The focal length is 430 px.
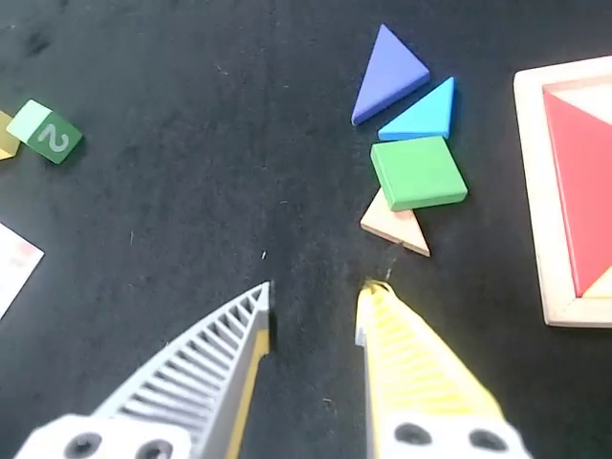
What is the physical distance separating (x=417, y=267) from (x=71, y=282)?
0.198 m

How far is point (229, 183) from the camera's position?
245mm

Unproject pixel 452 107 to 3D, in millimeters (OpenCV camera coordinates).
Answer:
(79, -58, 219)

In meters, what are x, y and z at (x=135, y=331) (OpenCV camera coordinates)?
(-0.084, 0.057, 0.229)

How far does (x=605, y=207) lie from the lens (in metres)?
0.176

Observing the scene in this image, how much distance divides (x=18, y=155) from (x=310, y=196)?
257 mm

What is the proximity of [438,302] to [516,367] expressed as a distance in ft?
0.120

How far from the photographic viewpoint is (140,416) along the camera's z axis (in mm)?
80

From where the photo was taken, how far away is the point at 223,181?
247mm

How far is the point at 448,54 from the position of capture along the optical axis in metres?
0.237

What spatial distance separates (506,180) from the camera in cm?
19.6

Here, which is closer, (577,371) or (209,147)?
(577,371)

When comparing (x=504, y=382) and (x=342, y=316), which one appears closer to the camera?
(x=504, y=382)

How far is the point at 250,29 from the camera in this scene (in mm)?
303

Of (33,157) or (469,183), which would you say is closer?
(469,183)

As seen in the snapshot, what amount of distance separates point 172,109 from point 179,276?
0.129 m

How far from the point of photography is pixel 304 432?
0.602 feet

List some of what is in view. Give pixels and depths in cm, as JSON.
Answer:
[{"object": "green square", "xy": [418, 171], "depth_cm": 19.5}, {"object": "blue triangle", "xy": [421, 115], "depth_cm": 21.0}, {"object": "purple triangle", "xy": [391, 71], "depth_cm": 23.4}, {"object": "small green block", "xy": [44, 134], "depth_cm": 30.9}, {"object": "tan triangle", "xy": [397, 230], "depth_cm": 19.4}, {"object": "tray", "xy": [532, 190], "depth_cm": 18.9}]
